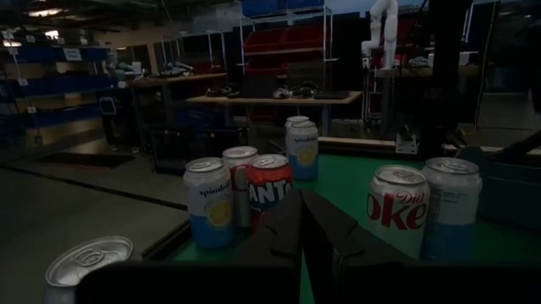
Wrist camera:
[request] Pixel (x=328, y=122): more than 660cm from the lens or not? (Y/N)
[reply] N.
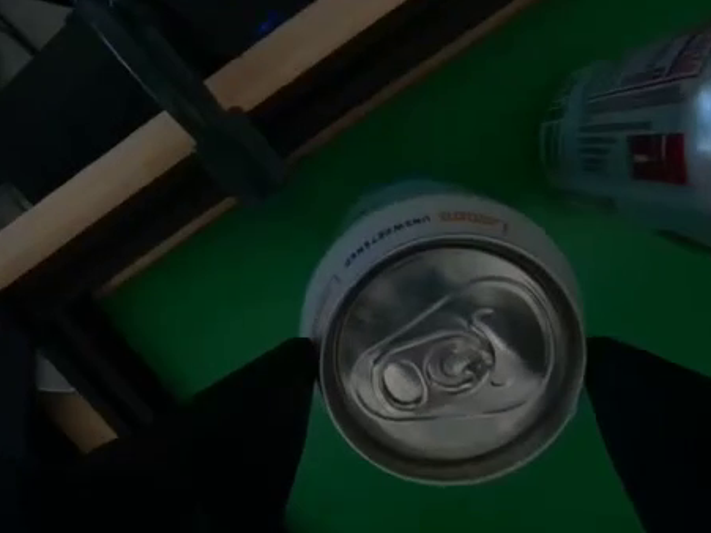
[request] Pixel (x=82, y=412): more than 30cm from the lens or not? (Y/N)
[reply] N.
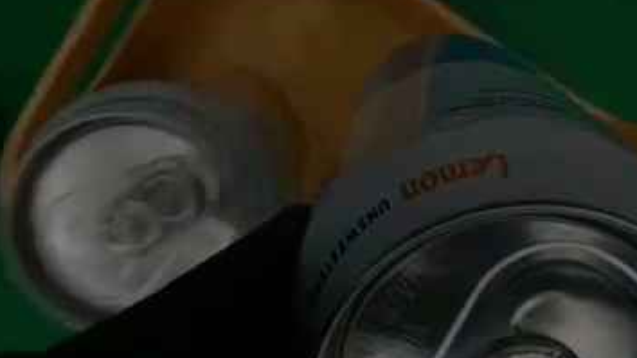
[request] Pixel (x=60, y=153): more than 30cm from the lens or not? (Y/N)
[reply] N.
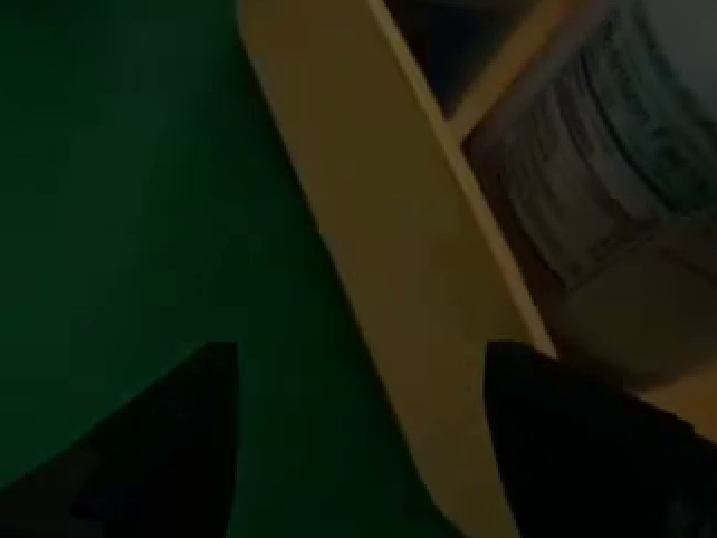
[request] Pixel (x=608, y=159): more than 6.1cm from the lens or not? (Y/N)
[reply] Y.
